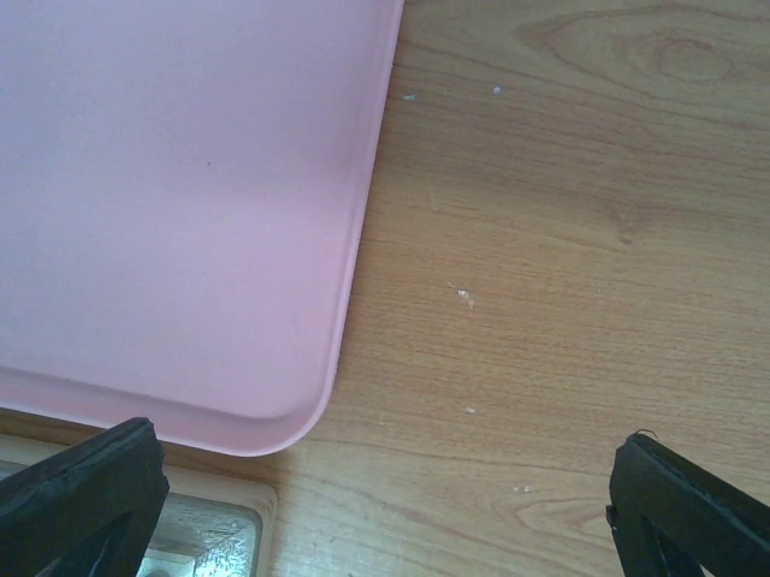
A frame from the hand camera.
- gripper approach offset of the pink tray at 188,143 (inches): 5.1
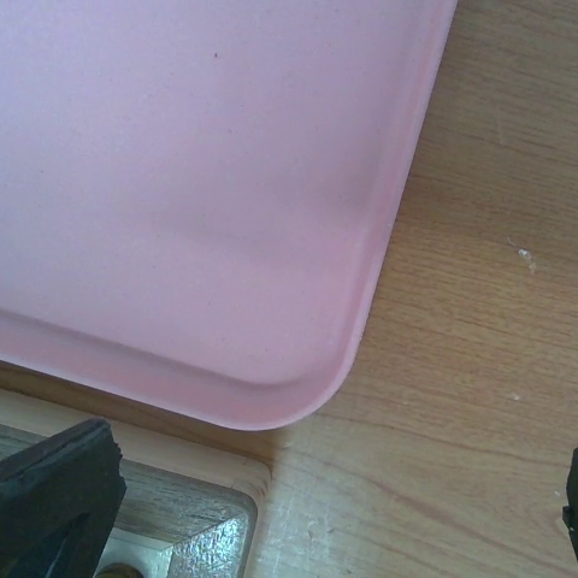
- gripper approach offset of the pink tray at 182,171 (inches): 3.3
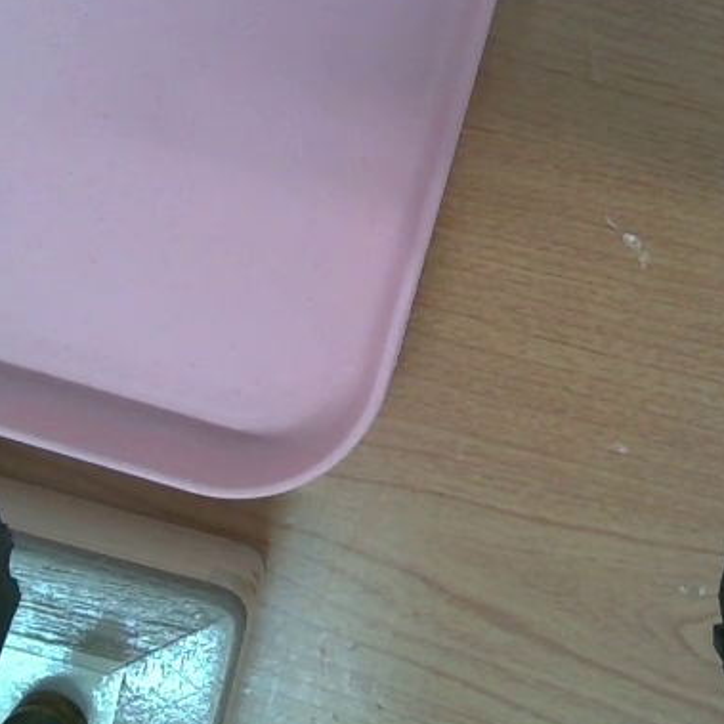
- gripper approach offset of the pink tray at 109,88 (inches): 3.9
